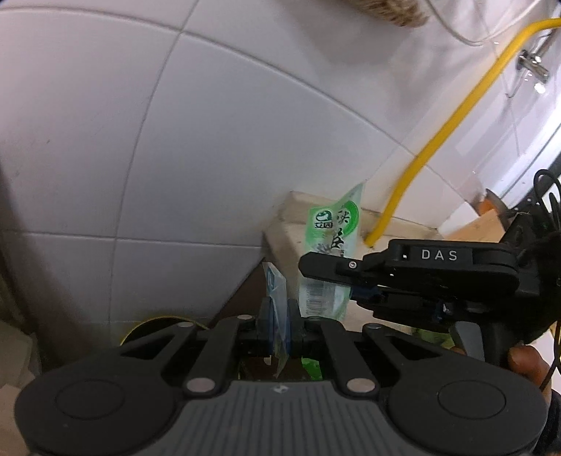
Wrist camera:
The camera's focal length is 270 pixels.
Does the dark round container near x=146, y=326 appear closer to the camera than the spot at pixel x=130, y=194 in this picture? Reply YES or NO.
NO

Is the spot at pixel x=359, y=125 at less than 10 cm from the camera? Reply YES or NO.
NO

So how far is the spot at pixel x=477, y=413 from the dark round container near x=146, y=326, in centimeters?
51.1 cm

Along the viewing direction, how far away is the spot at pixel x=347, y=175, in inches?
14.9 in

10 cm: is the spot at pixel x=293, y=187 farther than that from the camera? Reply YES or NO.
YES

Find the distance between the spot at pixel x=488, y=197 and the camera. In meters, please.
0.605 m

